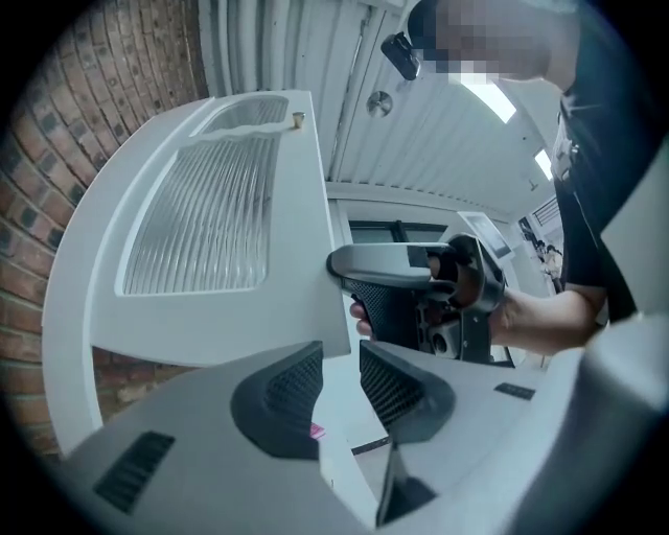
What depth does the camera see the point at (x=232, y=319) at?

117 millimetres

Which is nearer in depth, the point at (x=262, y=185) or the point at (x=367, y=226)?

the point at (x=262, y=185)

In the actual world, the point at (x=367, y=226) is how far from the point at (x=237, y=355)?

2285 millimetres

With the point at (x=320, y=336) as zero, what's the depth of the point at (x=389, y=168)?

1584 millimetres

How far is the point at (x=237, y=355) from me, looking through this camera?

110 millimetres

